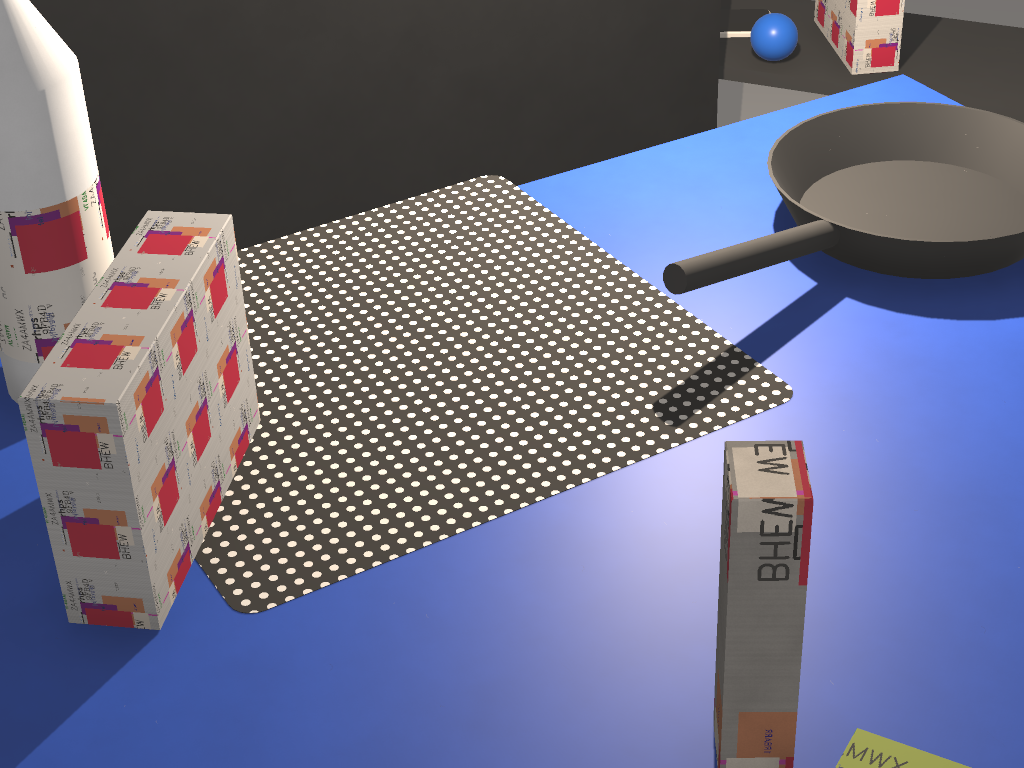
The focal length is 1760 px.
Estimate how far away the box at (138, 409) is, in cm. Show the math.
Actual size ≈ 21.7 cm
Opposite edges: (117, 254), (167, 614)
Size in the image = √((167 − 117)² + (614 − 254)²) = 363 px
Distance = focal length × actual size / size in the image = 1760 × 21.7 / 363 = 105.2 cm
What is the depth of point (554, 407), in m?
1.185
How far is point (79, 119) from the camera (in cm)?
111.6
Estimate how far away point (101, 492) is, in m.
0.958
